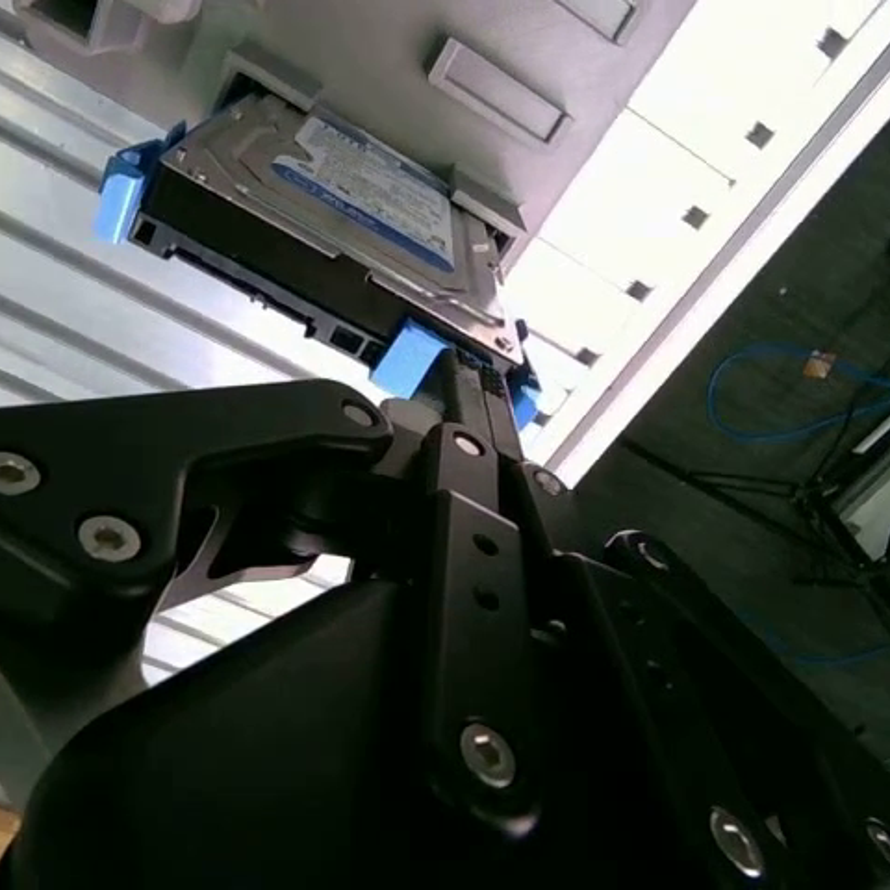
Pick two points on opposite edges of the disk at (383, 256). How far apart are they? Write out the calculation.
Real size ≈ 9.8 cm
Opposite edges: (175, 147), (514, 326)
Apparent size = √((514 − 175)² + (326 − 147)²) = 383 px
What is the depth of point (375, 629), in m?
0.083
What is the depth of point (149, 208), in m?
0.170
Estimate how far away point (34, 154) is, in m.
0.312
